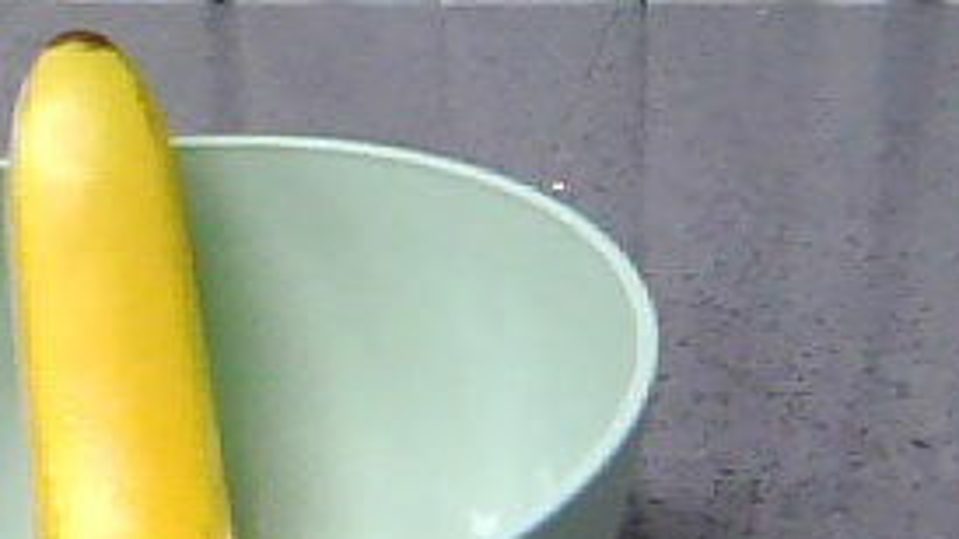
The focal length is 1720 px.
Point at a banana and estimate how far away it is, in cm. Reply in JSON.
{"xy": [120, 418], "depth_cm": 33.3}
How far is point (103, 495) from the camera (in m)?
0.322
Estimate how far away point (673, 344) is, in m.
0.494
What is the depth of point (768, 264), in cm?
53.3
